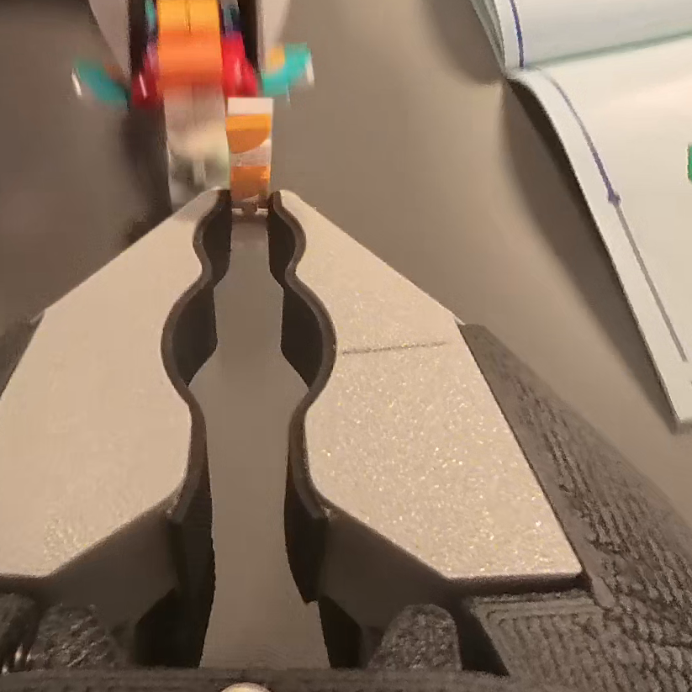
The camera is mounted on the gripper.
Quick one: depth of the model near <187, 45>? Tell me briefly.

The model near <187, 45> sits 0.160m from the camera.

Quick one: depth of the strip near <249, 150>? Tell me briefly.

The strip near <249, 150> sits 0.117m from the camera.

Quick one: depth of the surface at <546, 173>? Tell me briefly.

The surface at <546, 173> sits 0.206m from the camera.

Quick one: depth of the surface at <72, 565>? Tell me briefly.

The surface at <72, 565> sits 0.065m from the camera.

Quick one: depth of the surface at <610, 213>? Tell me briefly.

The surface at <610, 213> sits 0.186m from the camera.

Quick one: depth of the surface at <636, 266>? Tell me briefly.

The surface at <636, 266> sits 0.182m from the camera.

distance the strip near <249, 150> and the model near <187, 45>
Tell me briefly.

The vector from the strip near <249, 150> to the model near <187, 45> has a length of 0.064m.

